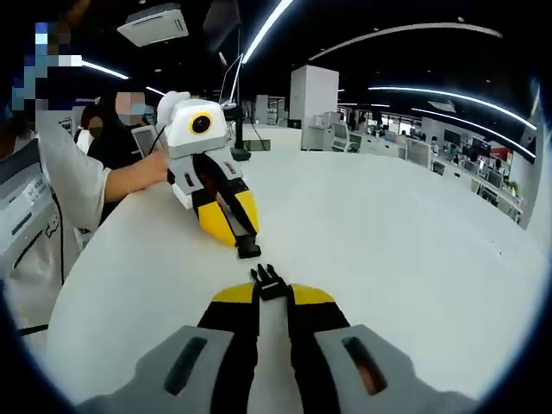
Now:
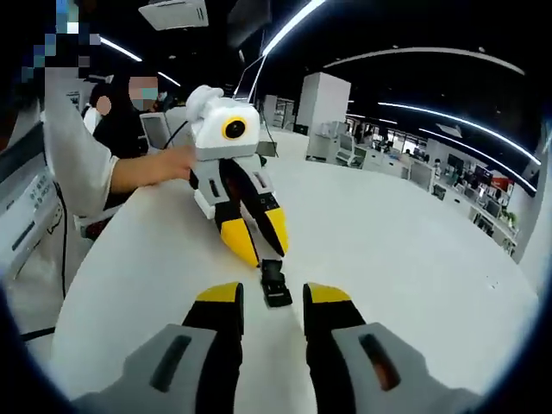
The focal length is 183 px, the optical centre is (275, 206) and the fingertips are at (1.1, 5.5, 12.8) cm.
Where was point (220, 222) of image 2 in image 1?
[197, 209]
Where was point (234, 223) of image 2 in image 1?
[208, 207]
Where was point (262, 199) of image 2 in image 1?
[232, 184]
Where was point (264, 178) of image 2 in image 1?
[233, 166]
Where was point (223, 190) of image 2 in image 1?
[198, 180]
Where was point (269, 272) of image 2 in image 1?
[245, 246]
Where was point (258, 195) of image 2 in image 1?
[228, 181]
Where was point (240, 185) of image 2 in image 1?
[213, 175]
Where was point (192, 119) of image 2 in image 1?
[165, 122]
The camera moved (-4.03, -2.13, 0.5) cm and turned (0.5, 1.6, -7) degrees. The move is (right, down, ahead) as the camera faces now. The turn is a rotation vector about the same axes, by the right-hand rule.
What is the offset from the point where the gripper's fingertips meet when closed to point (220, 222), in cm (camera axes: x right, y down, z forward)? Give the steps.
Match in image 1: (197, 209)
Lens distortion: too large to triangulate
Estimated depth ≈ 16.3 cm
Right of the camera ≈ -5.1 cm
Down from the camera ≈ 1.5 cm
From the fingertips = (right, down, depth) − fingertips = (-5.1, 1.5, 16.3) − (1.1, 5.5, 12.8) = (-6.2, -4.0, 3.5) cm
Is that point where the fingertips would close? no
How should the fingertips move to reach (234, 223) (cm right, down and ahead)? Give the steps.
Match in image 1: (208, 207)
Lens distortion: too large to triangulate
Estimated depth ≈ 16.5 cm
Right of the camera = (x − centre x) × depth / focal length = (234 − 275) × 16.5 / 183 = -3.7 cm
Down from the camera = (y − centre y) × depth / focal length = (223 − 206) × 16.5 / 183 = 1.5 cm
From the fingertips = (right, down, depth) − fingertips = (-3.7, 1.5, 16.5) − (1.1, 5.5, 12.8) = (-4.8, -4.0, 3.7) cm
Is that point where the fingertips would close? no
